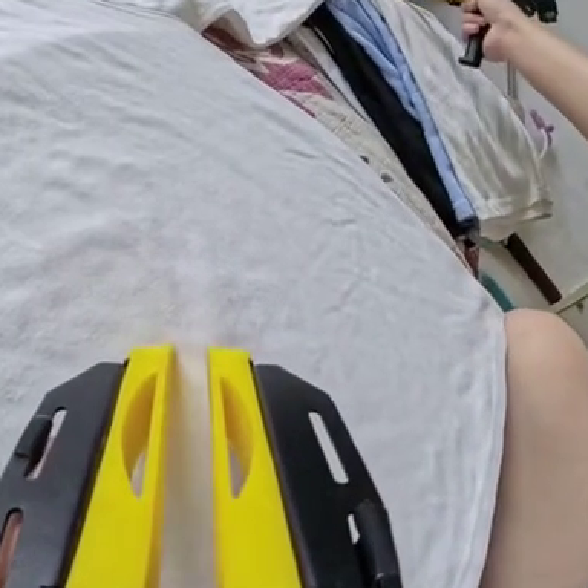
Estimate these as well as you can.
The estimated depth of the surface at x=409, y=541 from the camera is 0.268 meters.
The photo places the surface at x=80, y=311 at a depth of 0.201 meters.
Along the depth axis, the surface at x=331, y=117 lies beyond the surface at x=322, y=550 by 0.502 meters.
